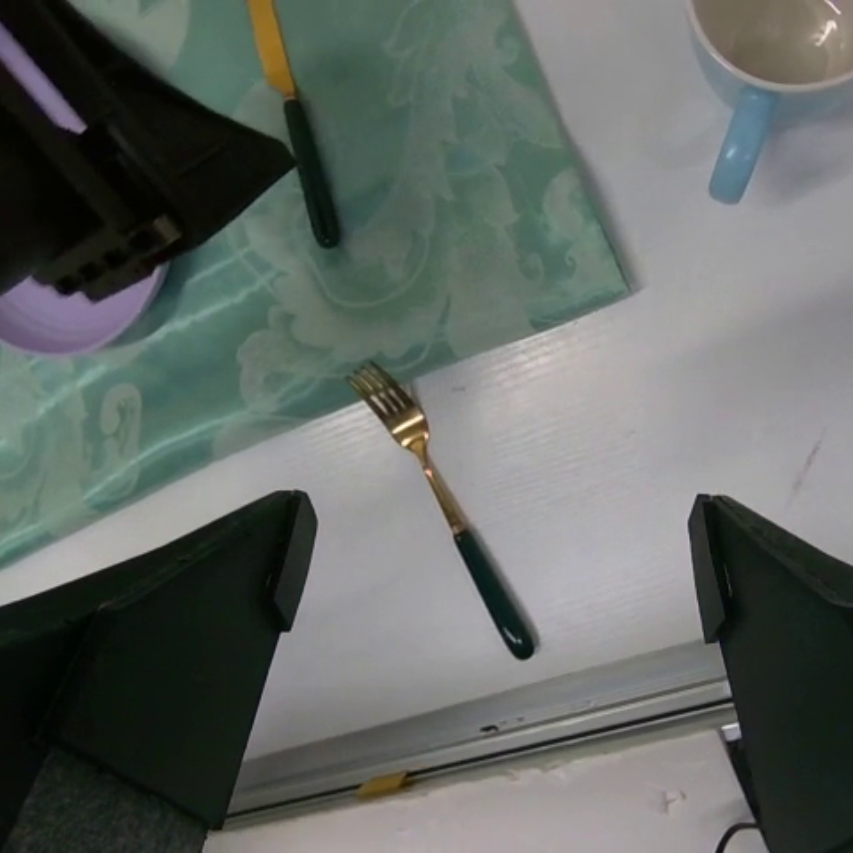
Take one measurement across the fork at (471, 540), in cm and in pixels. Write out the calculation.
Real size ≈ 18.8 cm
Endpoints: (367, 365), (535, 648)
Size in pixels = √((535 - 367)² + (648 - 365)²) = 329 px
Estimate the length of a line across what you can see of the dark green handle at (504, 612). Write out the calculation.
Real size ≈ 8.3 cm
Endpoints: (461, 531), (529, 658)
Size in pixels = √((529 - 461)² + (658 - 531)²) = 144 px
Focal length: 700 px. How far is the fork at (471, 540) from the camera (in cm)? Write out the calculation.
Depth = focal length · real size / size in pixels = 700 · 18.8 / 329 = 40.0 cm
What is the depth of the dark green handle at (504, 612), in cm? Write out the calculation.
Depth = focal length · real size / size in pixels = 700 · 8.3 / 144 = 40.3 cm
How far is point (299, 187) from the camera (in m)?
0.39
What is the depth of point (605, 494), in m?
0.38
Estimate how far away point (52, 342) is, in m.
0.44
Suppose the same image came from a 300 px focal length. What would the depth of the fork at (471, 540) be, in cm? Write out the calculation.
Depth = focal length · real size / size in pixels = 300 · 18.8 / 329 = 17.1 cm
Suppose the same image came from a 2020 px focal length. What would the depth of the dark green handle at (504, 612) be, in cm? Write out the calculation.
Depth = focal length · real size / size in pixels = 2020 · 8.3 / 144 = 116.4 cm
